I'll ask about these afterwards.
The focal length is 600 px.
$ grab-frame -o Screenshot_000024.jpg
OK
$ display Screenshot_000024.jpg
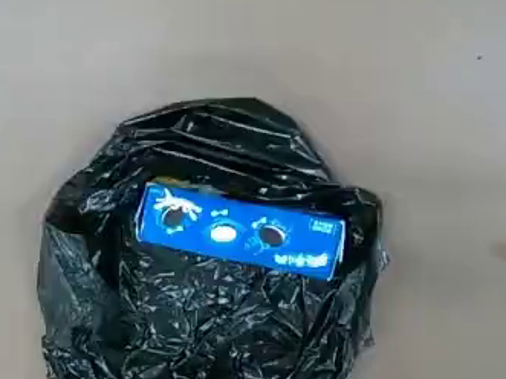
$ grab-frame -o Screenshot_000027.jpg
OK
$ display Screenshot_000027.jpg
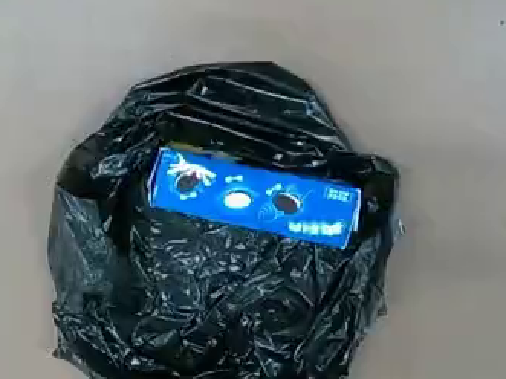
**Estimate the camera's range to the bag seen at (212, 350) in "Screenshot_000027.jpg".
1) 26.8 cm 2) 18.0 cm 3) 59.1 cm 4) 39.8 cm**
3

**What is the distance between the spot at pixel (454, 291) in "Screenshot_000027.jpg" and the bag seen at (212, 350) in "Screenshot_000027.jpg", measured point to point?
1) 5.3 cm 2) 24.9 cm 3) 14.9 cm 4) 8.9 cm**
2

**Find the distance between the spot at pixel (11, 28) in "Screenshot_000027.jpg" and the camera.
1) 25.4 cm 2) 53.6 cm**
2

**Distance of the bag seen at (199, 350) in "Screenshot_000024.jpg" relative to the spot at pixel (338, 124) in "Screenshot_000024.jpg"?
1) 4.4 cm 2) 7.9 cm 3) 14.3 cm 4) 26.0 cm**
4

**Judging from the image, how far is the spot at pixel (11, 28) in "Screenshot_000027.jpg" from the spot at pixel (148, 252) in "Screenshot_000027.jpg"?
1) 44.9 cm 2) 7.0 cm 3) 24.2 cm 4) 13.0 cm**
3

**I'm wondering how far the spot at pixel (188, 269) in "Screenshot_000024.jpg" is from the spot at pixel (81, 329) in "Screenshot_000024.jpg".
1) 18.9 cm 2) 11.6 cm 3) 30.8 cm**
2

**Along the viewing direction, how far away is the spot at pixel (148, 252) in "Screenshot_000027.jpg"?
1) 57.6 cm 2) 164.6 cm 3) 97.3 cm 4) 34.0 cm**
1

